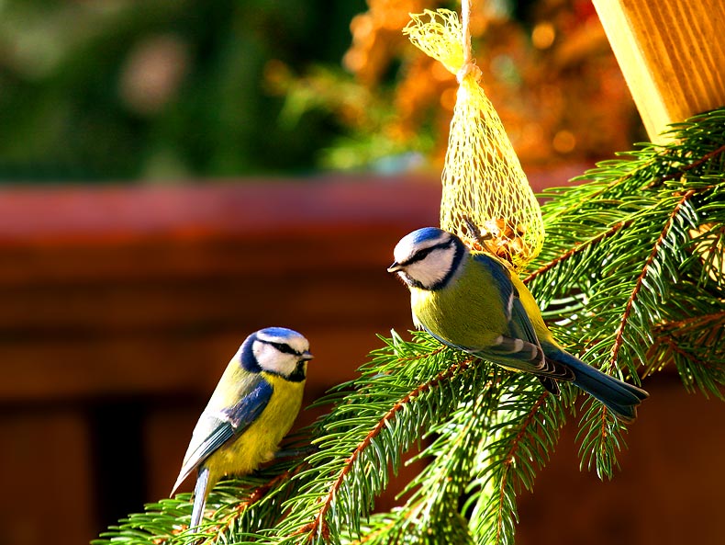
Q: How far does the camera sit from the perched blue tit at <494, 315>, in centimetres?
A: 51.1 cm.
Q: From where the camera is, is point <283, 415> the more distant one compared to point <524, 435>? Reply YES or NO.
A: YES.
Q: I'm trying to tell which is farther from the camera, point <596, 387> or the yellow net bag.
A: The yellow net bag.
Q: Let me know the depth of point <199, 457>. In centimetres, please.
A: 58.0 cm.
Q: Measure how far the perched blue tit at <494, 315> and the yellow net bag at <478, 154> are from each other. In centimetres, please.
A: 7.7 cm.
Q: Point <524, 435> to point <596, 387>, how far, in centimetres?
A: 3.4 cm.
